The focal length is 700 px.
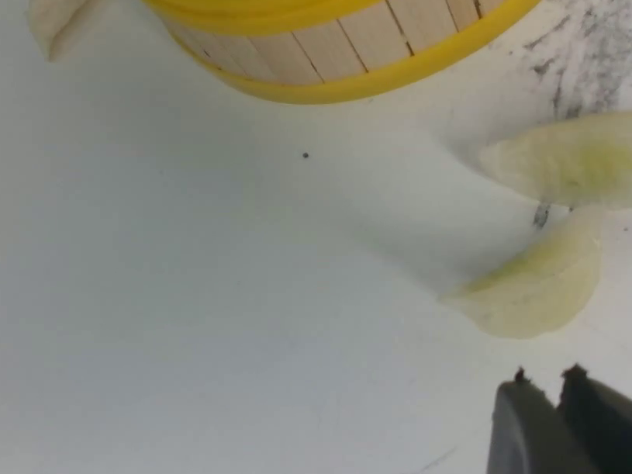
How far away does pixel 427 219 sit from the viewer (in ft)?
0.90

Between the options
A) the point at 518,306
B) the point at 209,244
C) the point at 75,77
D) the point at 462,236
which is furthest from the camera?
the point at 75,77

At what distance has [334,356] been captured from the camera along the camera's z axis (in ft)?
0.89

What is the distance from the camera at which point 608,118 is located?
237 mm

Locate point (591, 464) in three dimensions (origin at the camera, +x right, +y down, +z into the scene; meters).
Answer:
(0.035, 0.029, 0.092)

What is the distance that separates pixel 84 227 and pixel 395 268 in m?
0.16

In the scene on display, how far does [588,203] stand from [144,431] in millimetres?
195

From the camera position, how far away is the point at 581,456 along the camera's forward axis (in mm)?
93

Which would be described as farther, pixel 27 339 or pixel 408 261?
pixel 27 339

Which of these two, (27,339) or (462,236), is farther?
(27,339)

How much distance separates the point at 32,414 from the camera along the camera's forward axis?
0.32m

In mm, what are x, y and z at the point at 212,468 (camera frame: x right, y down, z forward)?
(-41, 92, 274)

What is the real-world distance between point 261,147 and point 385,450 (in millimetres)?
142

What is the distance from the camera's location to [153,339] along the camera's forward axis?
0.30 m

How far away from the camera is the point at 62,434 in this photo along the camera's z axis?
30.7 centimetres

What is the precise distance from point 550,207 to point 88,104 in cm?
24.0

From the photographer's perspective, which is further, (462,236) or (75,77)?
(75,77)

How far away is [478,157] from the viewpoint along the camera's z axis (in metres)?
0.27

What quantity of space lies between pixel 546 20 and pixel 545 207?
0.253 feet

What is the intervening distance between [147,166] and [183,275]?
2.48 inches

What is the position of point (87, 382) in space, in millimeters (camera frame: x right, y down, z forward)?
(-104, 66, 311)

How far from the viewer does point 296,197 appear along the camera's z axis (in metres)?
0.30

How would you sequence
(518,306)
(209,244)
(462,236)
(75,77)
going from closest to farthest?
(518,306) < (462,236) < (209,244) < (75,77)
